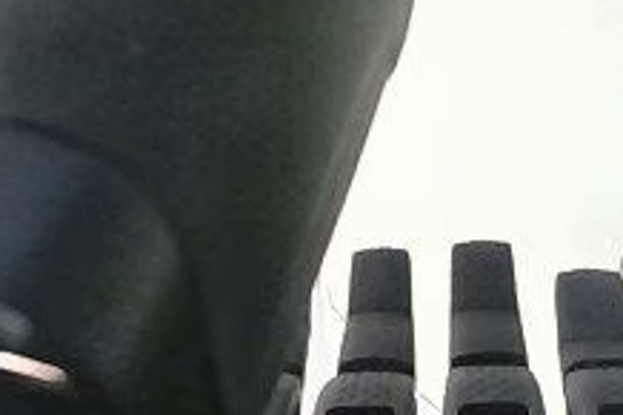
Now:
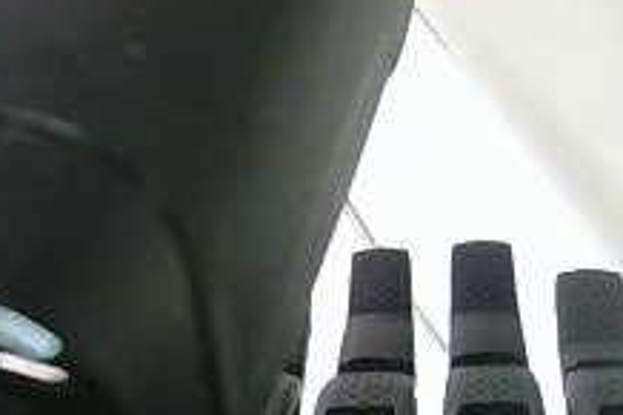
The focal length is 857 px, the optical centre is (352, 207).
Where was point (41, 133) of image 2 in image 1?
on the gripper
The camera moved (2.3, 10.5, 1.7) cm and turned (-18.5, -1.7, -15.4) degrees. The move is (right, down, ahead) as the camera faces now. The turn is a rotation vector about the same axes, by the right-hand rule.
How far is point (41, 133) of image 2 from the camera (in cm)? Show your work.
In image 1: it moves with the camera, so can't triangulate
Depth by eye ≈ 5.2 cm
